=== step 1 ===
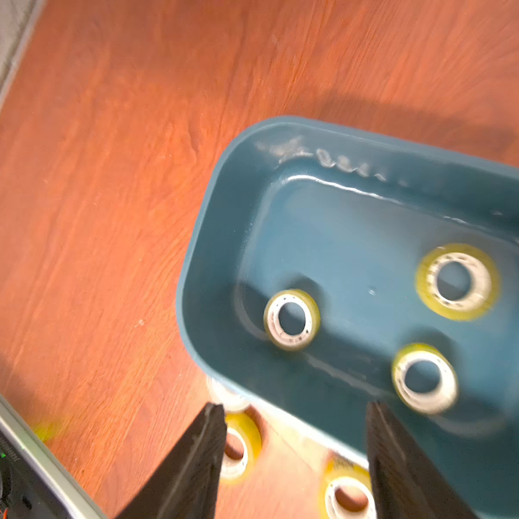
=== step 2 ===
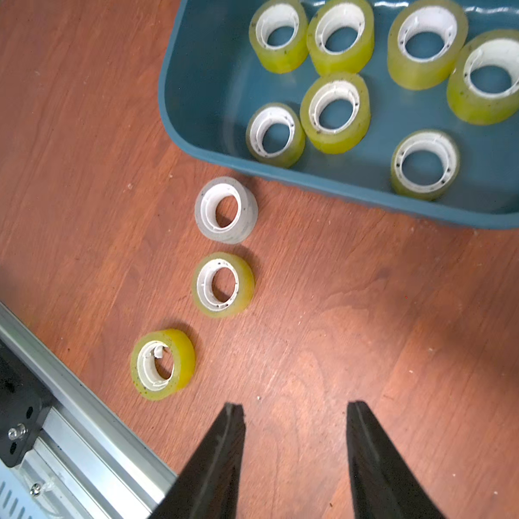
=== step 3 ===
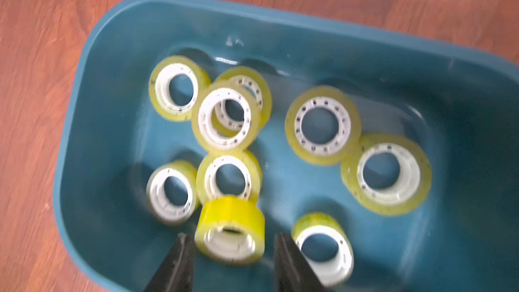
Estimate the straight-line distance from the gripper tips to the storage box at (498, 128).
13.8 centimeters.
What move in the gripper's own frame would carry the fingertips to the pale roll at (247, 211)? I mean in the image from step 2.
Left 4.1 centimeters, then up 1.8 centimeters, then forward 14.7 centimeters.
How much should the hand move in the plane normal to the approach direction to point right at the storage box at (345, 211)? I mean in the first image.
Right 3.4 centimeters, then up 1.5 centimeters.
